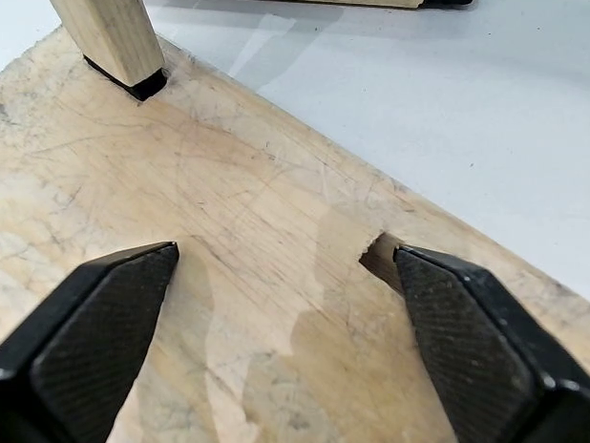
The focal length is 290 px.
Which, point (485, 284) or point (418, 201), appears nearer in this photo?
point (485, 284)

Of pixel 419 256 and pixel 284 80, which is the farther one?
pixel 284 80

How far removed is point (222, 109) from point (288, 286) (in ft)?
0.280

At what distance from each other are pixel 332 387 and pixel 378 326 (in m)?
0.023

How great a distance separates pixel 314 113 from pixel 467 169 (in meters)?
0.076

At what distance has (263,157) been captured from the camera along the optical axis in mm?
121

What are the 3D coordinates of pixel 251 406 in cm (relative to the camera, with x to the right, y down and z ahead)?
(-1.3, 5.4, 8.1)

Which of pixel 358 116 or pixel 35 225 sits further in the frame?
pixel 358 116

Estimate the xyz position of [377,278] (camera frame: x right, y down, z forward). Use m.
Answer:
(0.027, 0.019, 0.094)

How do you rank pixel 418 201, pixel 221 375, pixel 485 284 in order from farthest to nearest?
pixel 418 201
pixel 221 375
pixel 485 284

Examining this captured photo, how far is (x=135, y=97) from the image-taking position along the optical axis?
0.136m

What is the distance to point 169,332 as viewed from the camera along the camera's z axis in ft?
0.299

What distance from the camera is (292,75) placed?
0.157m

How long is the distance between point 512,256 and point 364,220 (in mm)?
48

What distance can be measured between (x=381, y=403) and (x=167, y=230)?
0.090 meters

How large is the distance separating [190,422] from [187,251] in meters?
0.053

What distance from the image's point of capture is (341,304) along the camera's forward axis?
92 millimetres

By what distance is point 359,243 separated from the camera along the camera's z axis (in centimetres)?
9.9

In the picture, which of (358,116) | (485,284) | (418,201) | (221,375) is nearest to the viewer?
(485,284)

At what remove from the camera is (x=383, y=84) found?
0.154 m

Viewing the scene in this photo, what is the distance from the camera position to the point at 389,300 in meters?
0.091

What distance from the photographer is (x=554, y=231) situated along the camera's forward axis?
0.390ft

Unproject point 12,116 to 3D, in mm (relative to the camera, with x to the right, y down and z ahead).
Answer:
(-134, -49, 137)
